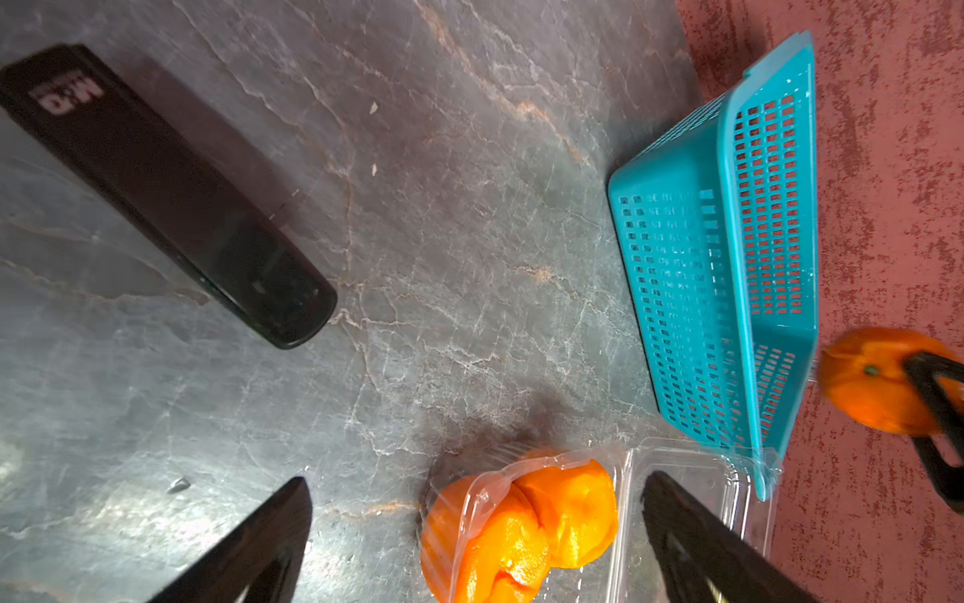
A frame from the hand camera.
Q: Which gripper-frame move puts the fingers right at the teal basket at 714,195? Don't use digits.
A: sixteen centimetres right, four centimetres up, seventeen centimetres forward
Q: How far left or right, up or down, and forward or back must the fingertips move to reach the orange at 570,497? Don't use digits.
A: six centimetres right, eleven centimetres down, seven centimetres forward
